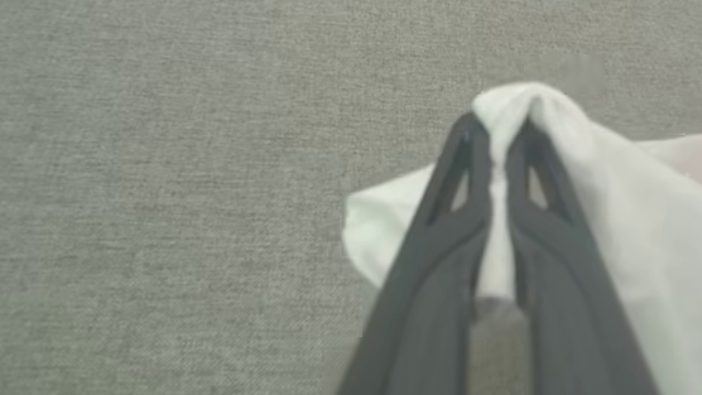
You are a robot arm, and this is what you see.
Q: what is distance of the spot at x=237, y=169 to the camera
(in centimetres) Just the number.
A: 22
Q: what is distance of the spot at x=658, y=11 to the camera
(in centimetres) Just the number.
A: 28
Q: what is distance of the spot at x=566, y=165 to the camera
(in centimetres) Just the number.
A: 9
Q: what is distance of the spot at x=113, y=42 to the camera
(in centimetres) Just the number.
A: 25
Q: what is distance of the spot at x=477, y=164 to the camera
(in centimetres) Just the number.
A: 9
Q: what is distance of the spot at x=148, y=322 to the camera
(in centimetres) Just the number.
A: 19
